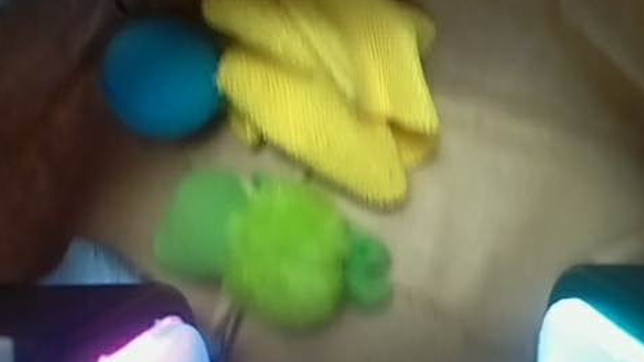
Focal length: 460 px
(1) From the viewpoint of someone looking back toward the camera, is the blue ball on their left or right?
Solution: right
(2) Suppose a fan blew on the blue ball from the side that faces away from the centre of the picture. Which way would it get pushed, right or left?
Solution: right
